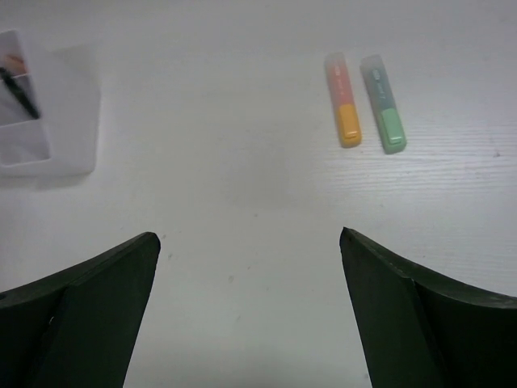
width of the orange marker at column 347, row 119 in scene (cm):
2.4
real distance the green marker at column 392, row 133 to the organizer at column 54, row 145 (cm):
41.3
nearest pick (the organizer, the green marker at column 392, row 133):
green marker
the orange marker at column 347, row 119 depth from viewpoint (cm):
36.3
